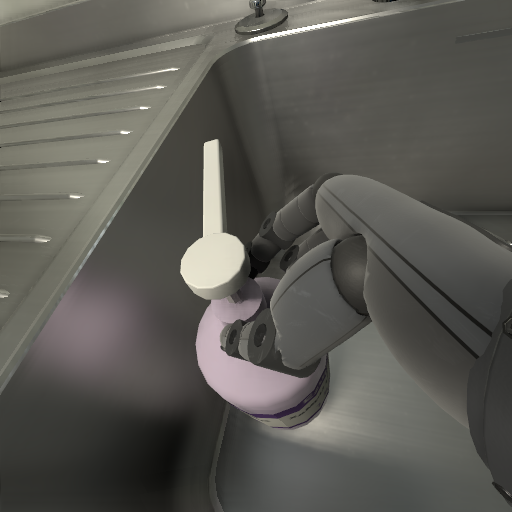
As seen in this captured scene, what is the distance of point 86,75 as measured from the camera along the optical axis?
1.398ft

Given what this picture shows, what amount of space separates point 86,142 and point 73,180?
0.064 meters

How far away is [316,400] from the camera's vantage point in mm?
242

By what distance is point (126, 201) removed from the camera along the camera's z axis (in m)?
0.210

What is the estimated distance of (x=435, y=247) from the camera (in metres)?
0.065

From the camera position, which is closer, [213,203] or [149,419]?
[213,203]

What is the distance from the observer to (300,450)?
328 millimetres

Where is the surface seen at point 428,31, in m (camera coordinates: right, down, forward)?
(0.180, -0.234, 0.300)

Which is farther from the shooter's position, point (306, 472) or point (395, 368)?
point (395, 368)

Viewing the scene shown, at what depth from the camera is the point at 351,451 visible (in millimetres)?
317

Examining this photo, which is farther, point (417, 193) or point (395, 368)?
point (417, 193)

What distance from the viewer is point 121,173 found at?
225 mm

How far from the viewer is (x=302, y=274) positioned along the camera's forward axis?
92 mm

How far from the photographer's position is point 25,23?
461 mm

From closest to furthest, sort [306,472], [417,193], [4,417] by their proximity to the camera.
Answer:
[4,417], [306,472], [417,193]

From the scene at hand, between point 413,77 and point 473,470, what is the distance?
0.425 metres

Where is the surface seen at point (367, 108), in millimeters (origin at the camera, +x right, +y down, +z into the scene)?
(144, -191, 372)

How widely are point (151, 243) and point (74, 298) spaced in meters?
0.076

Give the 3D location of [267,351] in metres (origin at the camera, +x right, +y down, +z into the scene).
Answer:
(0.004, 0.035, 0.105)

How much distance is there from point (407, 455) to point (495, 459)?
33.5 centimetres

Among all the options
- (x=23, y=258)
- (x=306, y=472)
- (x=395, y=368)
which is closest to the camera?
(x=23, y=258)

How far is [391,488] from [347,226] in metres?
0.334

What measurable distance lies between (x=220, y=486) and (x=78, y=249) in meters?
0.310
